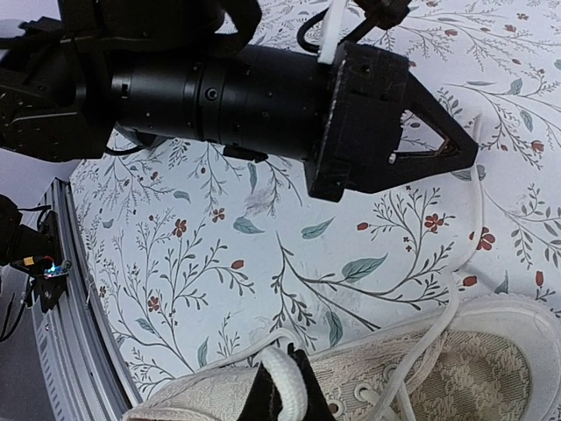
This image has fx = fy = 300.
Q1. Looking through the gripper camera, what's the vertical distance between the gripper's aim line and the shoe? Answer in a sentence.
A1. The up/down offset of the shoe from the tool axis, in the tool frame, is 19 mm down.

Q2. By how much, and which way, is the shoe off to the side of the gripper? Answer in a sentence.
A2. In the left-right direction, the shoe is displaced from the claw by 93 mm to the right.

